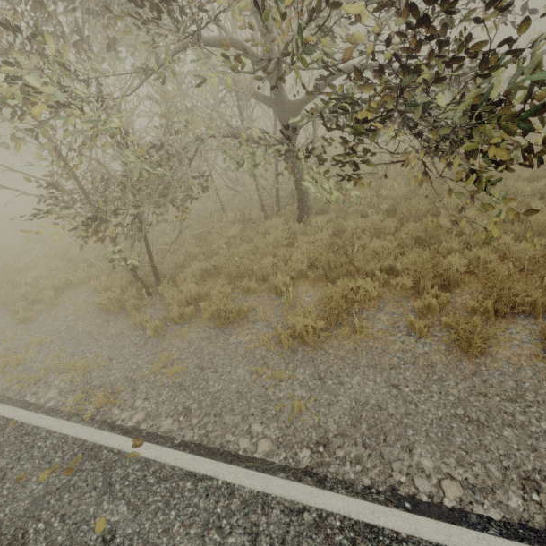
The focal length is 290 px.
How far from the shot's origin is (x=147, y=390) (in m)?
4.66

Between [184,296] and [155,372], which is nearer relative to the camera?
[155,372]

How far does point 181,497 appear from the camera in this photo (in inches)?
123

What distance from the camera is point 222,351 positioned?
506cm

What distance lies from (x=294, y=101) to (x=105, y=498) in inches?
331

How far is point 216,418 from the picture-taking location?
3.99m

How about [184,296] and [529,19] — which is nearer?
[529,19]

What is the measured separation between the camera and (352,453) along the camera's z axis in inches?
129

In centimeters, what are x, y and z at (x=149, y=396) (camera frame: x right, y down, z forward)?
(-195, 195, 456)

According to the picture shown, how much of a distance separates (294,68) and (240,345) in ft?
13.4

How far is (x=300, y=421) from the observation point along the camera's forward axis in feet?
12.2

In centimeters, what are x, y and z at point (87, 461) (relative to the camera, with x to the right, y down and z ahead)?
(-237, 240, 368)

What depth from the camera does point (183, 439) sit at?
380cm

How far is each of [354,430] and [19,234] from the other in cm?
1822

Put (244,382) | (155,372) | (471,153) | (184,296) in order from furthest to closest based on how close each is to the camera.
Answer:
(184,296) > (155,372) > (244,382) > (471,153)

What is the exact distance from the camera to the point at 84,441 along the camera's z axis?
12.9 ft

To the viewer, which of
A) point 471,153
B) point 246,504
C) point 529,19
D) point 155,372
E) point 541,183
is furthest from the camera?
point 541,183

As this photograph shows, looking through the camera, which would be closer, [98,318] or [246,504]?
[246,504]

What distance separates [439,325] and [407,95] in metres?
3.34

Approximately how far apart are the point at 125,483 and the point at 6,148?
485cm

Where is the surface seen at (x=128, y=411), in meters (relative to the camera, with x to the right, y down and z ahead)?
(-2.20, 2.10, 4.38)

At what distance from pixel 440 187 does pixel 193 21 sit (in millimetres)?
7086

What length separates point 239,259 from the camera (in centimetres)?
742
